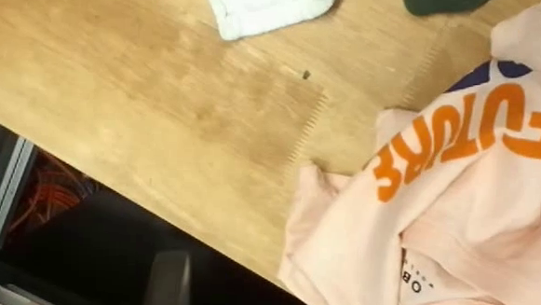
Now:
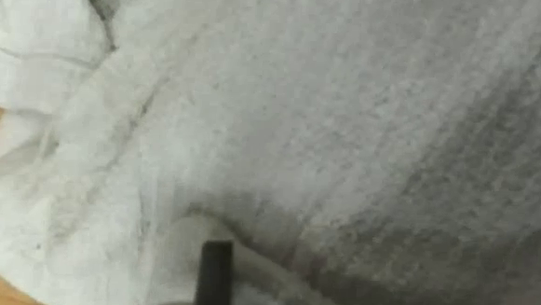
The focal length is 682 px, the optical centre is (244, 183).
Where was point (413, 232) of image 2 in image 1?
out of view
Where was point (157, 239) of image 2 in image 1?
out of view
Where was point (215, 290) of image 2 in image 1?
on the gripper
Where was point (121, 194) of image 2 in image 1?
out of view
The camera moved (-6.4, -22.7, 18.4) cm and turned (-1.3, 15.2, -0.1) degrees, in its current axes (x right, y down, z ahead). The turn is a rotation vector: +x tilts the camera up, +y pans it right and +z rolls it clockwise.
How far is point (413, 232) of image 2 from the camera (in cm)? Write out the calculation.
Match in image 1: out of view, so can't triangulate
Depth ~ 14.3 cm
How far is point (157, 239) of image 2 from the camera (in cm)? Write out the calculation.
Match in image 1: out of view, so can't triangulate
Depth ~ 17.4 cm
